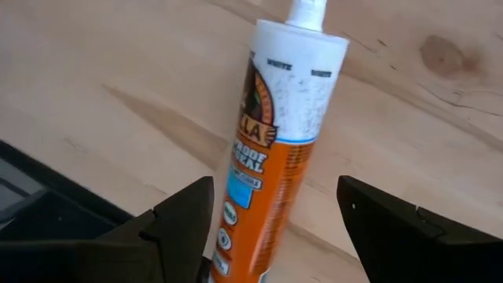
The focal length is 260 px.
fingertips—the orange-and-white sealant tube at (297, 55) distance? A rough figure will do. My estimate: 2in.
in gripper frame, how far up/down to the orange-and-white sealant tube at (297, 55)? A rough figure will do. Move 2in up.
